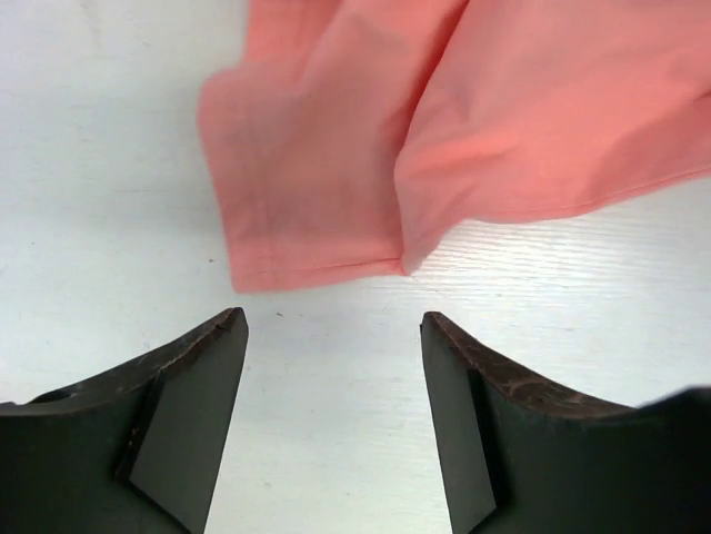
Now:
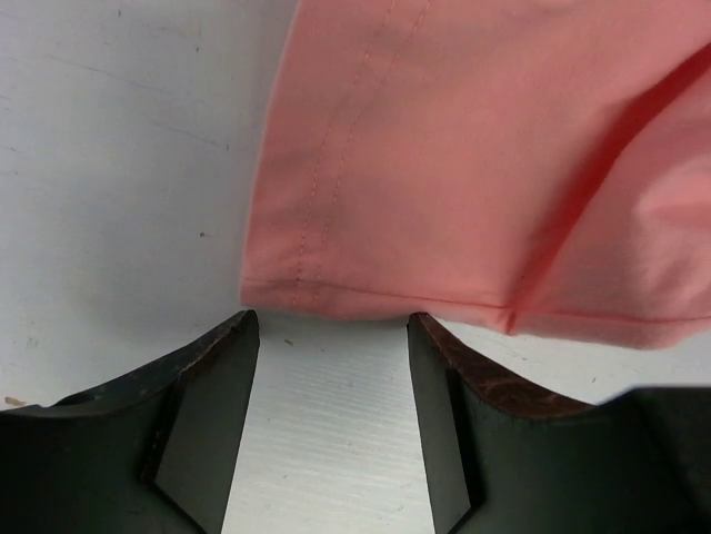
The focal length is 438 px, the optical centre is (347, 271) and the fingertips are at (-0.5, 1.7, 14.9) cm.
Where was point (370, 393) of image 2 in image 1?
[346, 340]
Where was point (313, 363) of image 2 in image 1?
[300, 326]
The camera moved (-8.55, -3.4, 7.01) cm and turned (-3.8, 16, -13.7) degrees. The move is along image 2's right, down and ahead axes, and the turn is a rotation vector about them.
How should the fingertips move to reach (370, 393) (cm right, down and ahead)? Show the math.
In image 1: (346, 340)
Lens distortion: small
With the camera's turn undone = (346, 340) rotated by (3.8, -16, 13.7) degrees = (208, 296)
Parallax in x = 208 - 370 = -162 px
Pixels from centre = 208 - 347 = -139 px
Depth = (focal length · move right - pixels from centre · move ahead) / parallax = (438 · (-8.55) - (-139) · 7.01) / (-162) = (-3744.9 - (-974.39)) / (-162) = -2770.51 / (-162) = 17.1 cm
Right of the camera = (x - centre x) · depth / focal length = (370 - 347) · 17.1 / 438 = 0.9 cm
Down from the camera = (y - centre y) · depth / focal length = (393 - 271) · 17.1 / 438 = 4.8 cm
Offset = (right, down, depth) - fingertips = (0.9, 4.8, 17.1) - (-0.5, 1.7, 14.9) = (1.4, 3.1, 2.2) cm
Would closing now pinch that exact spot? no
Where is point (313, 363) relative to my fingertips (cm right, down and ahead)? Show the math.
In image 1: (300, 326)
Lens distortion: small
With the camera's turn undone = (300, 326) rotated by (3.8, -16, 13.7) degrees = (161, 271)
Parallax in x = 161 - 313 = -152 px
Pixels from centre = 161 - 347 = -186 px
Depth = (focal length · move right - pixels from centre · move ahead) / parallax = (438 · (-8.55) - (-186) · 7.01) / (-152) = (-3744.9 - (-1303.86)) / (-152) = -2441.04 / (-152) = 16.1 cm
Right of the camera = (x - centre x) · depth / focal length = (313 - 347) · 16.1 / 438 = -1.2 cm
Down from the camera = (y - centre y) · depth / focal length = (363 - 271) · 16.1 / 438 = 3.4 cm
Offset = (right, down, depth) - fingertips = (-1.2, 3.4, 16.1) - (-0.5, 1.7, 14.9) = (-0.7, 1.7, 1.2) cm
Would closing now pinch that exact spot? no
